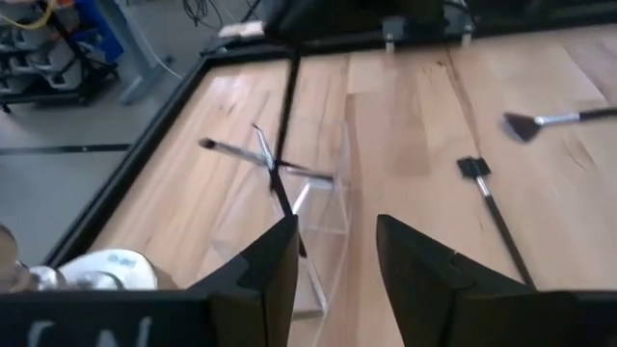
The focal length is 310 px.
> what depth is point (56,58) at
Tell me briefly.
Close to 2.19 m.
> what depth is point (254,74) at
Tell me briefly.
Close to 0.50 m.
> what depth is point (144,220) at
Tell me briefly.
Close to 0.33 m.
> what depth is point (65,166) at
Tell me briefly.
Close to 1.92 m.
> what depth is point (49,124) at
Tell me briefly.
Close to 2.31 m.
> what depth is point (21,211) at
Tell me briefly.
Close to 1.70 m.
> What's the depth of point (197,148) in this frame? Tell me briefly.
It's 0.39 m away.
